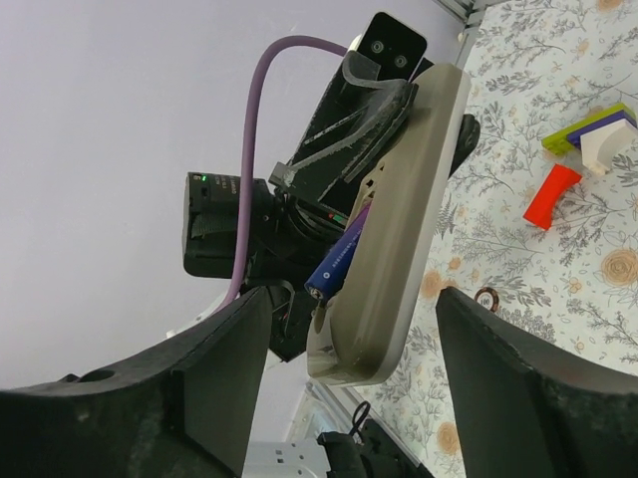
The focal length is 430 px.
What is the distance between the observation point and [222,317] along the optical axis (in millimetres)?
116

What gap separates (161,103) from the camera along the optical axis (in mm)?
659

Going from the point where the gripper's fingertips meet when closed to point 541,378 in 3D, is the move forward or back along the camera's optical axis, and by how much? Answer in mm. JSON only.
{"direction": "back", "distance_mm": 80}

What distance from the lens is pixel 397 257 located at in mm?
132

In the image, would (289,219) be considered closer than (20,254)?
Yes

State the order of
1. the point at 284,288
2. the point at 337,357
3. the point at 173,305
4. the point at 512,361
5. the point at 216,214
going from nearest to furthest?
1. the point at 512,361
2. the point at 337,357
3. the point at 216,214
4. the point at 284,288
5. the point at 173,305

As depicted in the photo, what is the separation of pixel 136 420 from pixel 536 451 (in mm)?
62

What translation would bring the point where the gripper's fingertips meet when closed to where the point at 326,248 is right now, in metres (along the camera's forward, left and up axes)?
(0.153, 0.006, 0.013)

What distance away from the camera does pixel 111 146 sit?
648mm

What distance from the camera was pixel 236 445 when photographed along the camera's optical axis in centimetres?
11.2

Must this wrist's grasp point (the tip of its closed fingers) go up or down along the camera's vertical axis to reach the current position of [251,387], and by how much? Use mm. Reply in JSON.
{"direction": "down", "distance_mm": 24}

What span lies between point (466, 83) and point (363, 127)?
0.045 meters

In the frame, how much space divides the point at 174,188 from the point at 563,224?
557 mm

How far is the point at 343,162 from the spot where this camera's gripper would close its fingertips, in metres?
0.064

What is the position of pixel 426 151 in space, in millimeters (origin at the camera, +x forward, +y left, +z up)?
(148, -38, 30)

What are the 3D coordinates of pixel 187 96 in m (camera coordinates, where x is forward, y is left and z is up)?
(0.670, 0.196, 0.216)

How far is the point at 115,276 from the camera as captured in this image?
693 mm

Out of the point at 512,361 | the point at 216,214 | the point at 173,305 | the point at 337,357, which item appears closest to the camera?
the point at 512,361

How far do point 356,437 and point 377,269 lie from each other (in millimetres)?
638

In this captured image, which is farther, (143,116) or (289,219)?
(143,116)

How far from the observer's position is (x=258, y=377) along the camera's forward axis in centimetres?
13.5

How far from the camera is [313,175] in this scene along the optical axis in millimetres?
200

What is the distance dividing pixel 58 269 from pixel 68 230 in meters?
0.060

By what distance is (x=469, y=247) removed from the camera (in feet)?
2.001

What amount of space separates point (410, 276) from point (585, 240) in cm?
42.9

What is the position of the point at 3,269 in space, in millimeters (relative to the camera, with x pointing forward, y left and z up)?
(634, 438, -43)

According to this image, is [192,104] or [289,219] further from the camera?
[192,104]
